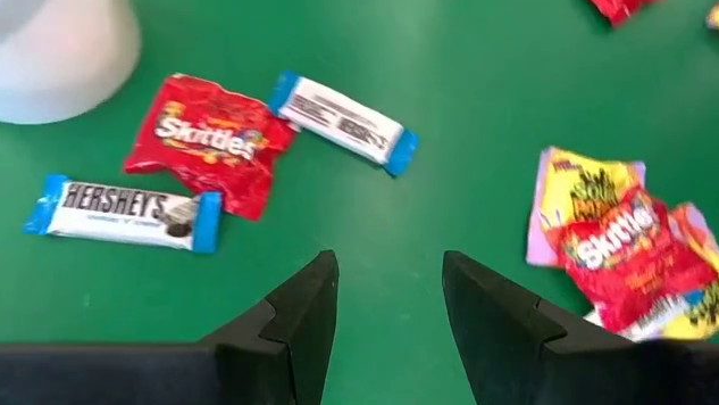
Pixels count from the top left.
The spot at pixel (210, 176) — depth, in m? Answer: 0.207 meters
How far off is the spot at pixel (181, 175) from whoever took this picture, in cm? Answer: 20.8 centimeters
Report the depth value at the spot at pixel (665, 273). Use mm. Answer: 210 millimeters
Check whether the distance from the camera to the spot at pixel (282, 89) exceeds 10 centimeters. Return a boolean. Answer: True
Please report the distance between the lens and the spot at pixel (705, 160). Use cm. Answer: 26.7 centimeters
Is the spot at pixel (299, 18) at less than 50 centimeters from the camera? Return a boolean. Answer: True
